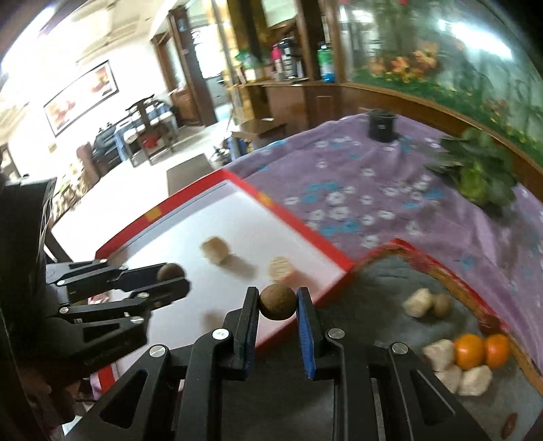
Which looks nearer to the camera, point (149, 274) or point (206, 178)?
point (149, 274)

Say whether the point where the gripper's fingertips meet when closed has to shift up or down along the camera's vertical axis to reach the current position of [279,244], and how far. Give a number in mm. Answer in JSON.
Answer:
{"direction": "up", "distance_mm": 33}

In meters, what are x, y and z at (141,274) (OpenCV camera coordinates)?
(-0.113, 0.028, 0.152)

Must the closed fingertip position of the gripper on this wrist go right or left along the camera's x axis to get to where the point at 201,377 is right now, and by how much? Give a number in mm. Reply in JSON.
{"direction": "left", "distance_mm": 25}

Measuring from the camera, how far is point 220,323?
172mm

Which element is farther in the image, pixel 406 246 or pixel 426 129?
pixel 426 129

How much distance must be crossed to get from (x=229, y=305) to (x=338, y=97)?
4.750ft

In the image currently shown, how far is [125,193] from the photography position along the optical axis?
2.081m

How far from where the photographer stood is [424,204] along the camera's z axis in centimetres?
23.2

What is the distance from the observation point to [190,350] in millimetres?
71

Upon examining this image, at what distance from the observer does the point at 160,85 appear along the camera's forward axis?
3012 mm

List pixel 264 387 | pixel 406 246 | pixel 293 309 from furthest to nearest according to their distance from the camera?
pixel 406 246
pixel 264 387
pixel 293 309

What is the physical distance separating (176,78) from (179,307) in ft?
15.194

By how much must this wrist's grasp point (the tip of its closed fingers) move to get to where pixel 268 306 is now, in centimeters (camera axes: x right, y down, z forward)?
(-0.4, 0.0, -1.8)

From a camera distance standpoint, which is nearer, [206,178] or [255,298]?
[255,298]

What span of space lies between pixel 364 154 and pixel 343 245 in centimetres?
21.8

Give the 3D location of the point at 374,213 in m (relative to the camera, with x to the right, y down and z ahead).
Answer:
(0.124, -0.034, 0.237)

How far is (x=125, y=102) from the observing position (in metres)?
2.715

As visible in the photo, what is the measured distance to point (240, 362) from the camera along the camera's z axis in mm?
69

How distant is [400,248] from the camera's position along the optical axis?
0.621ft

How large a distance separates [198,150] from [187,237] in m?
2.596

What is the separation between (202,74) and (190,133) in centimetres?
109.6

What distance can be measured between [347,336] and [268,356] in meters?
0.100

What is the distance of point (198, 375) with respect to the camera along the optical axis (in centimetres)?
5.5

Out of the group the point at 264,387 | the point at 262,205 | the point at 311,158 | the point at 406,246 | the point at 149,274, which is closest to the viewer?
the point at 264,387

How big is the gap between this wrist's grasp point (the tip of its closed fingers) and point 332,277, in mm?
76

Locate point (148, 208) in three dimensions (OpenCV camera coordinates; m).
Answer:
(-1.188, -0.315, 1.712)
